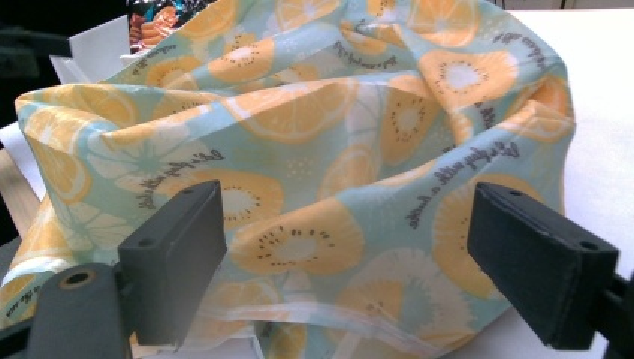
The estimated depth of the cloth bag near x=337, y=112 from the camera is 13.8 cm.
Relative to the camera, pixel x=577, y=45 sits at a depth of 31.5 cm.
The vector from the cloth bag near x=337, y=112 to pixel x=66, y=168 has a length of 11.9 cm.
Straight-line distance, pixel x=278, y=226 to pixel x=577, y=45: 36.0 cm.
